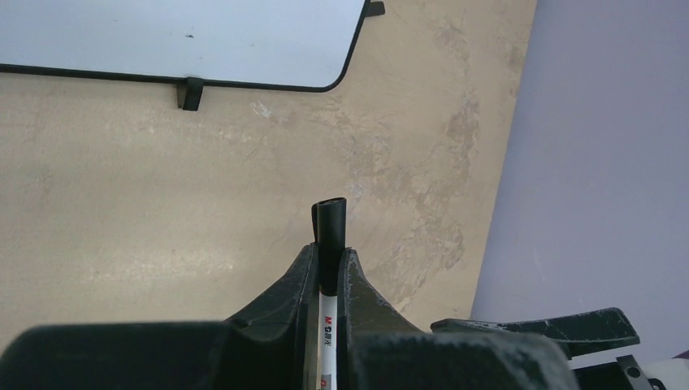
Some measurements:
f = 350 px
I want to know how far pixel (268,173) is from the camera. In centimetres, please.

38.2

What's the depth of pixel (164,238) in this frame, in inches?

13.0

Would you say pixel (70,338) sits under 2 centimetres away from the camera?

No.

